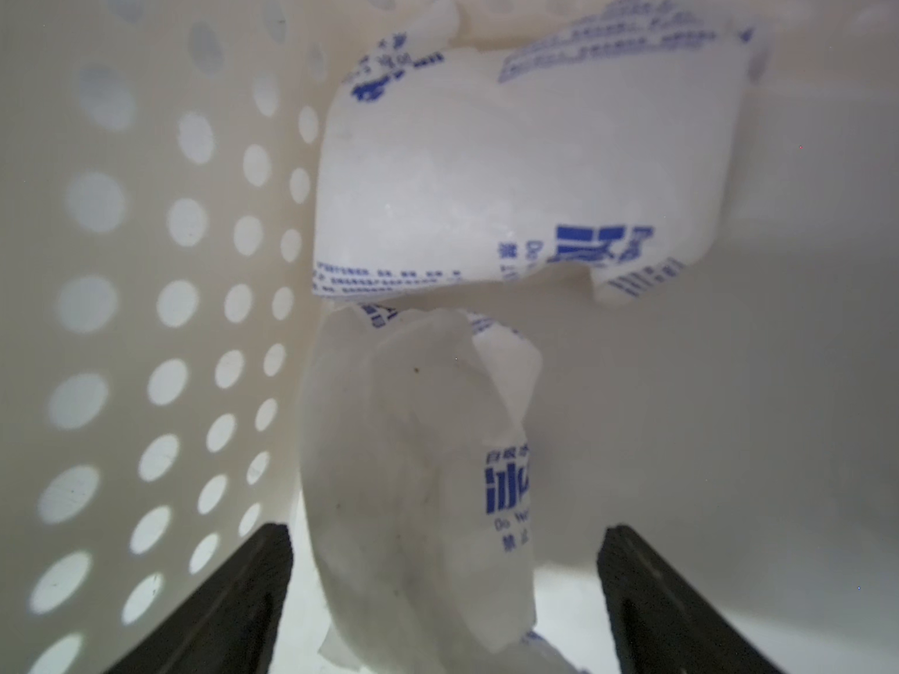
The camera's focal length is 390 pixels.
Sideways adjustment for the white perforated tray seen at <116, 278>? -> 0.057 m left.
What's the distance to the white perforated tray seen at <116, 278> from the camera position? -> 0.068 m.
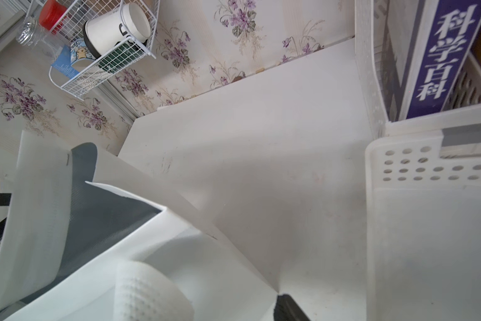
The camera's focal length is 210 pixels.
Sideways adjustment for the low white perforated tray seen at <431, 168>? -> 0.250 m right.
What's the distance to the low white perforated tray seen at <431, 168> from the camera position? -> 0.243 m.
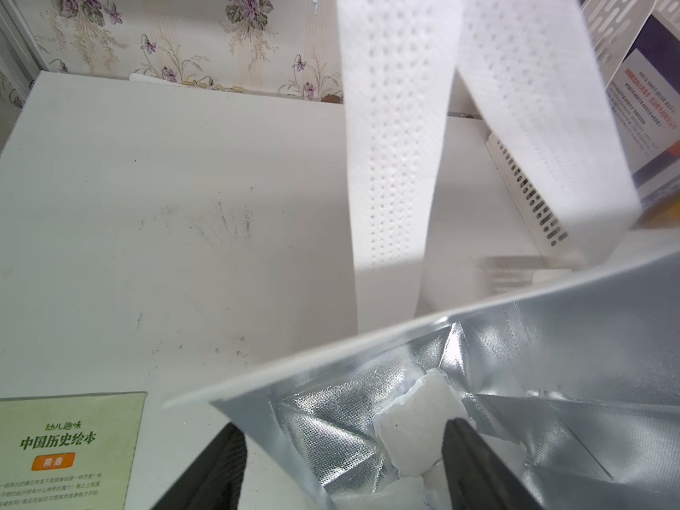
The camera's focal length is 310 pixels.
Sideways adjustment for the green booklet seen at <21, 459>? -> 0.276 m left.
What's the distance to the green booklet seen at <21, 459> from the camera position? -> 0.261 m.
